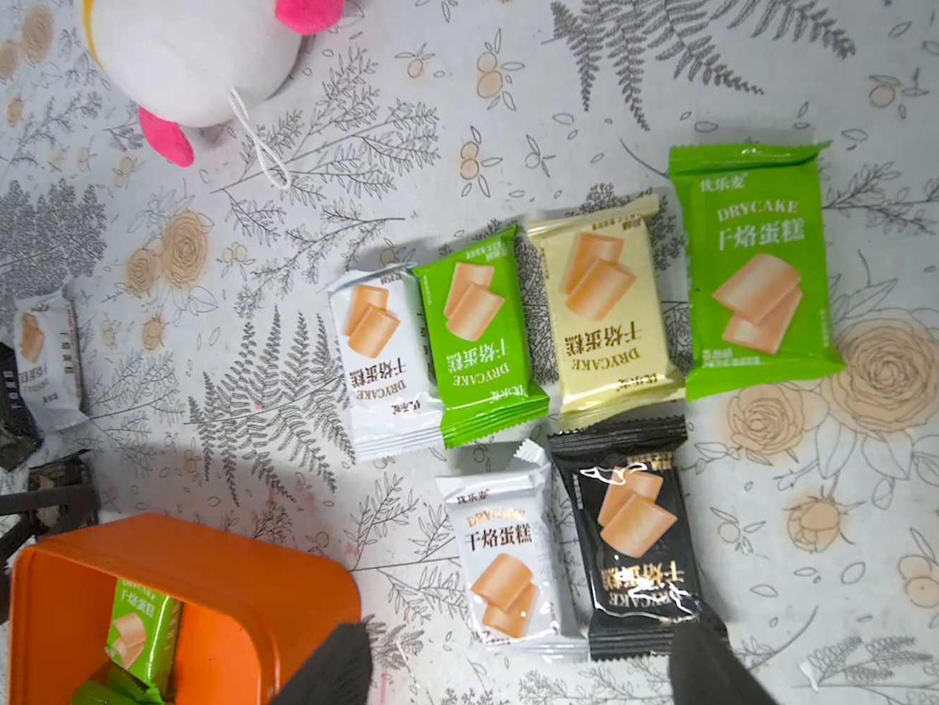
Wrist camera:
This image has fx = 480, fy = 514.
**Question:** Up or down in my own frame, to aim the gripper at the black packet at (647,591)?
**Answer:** down

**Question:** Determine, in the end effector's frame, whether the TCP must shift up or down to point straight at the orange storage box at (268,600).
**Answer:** down

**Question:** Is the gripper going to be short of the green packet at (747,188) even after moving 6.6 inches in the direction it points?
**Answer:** nope

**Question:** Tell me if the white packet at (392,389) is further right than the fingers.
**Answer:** nope

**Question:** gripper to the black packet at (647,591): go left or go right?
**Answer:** right

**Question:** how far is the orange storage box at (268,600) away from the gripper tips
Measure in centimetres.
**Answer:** about 16.8 centimetres

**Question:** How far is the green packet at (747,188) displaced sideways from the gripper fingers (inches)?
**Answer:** right: 3.1 inches

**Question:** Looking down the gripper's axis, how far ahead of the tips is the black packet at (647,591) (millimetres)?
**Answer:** about 67 millimetres

